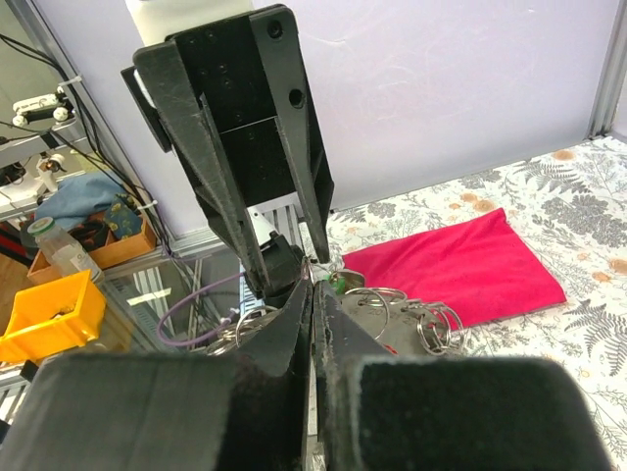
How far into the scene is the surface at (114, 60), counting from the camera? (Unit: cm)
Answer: The surface at (114, 60) sits about 64.6cm away.
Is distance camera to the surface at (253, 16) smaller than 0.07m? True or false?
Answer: false
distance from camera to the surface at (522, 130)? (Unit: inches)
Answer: It's 33.8in away.
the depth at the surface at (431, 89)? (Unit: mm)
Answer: Its depth is about 768mm.
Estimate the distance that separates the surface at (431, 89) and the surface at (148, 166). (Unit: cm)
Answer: Estimated: 59.1cm.
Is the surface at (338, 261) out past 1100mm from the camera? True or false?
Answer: false
